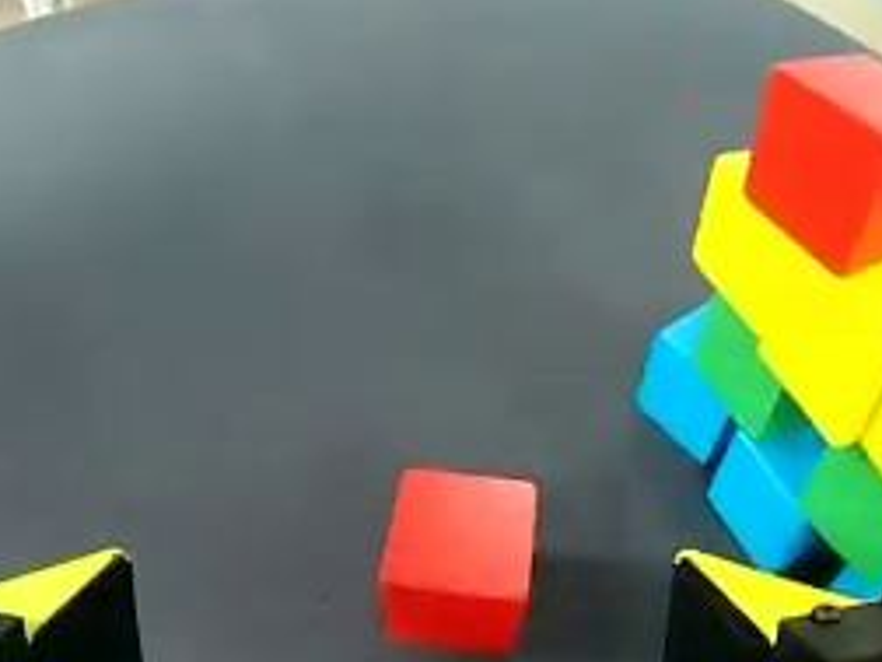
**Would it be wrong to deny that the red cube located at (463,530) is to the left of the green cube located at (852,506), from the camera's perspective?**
yes

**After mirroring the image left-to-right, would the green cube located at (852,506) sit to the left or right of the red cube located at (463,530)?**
left

